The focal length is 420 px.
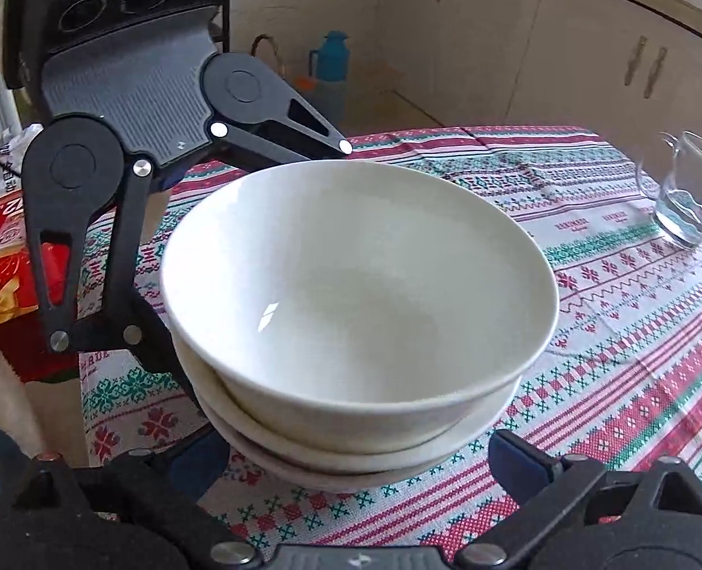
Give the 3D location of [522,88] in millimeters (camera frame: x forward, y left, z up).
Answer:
(1086, -492, 586)

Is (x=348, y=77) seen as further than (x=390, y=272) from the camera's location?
Yes

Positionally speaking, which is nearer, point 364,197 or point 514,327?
point 514,327

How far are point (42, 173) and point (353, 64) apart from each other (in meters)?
1.758

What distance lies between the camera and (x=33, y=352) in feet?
1.191

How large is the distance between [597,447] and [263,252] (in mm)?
177

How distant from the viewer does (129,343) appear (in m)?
0.137

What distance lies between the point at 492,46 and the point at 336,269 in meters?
1.301

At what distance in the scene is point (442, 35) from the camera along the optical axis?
1.298 meters

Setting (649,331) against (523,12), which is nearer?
(649,331)

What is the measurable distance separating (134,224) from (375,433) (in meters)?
0.113

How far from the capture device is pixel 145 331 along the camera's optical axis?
5.49 inches

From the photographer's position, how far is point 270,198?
0.138m

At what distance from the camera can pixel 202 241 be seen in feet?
0.382

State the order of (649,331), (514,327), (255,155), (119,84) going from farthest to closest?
1. (649,331)
2. (255,155)
3. (119,84)
4. (514,327)

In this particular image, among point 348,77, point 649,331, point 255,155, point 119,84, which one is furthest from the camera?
point 348,77

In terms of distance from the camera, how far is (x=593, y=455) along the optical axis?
170 millimetres

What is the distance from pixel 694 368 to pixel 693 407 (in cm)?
3.7

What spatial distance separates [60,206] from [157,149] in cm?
4.4

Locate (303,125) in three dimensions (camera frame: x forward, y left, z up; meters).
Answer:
(0.199, 0.023, 0.078)

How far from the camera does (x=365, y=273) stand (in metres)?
0.153

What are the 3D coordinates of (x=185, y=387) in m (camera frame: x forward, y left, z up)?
(0.149, 0.062, -0.037)

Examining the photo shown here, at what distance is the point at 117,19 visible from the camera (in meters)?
0.120
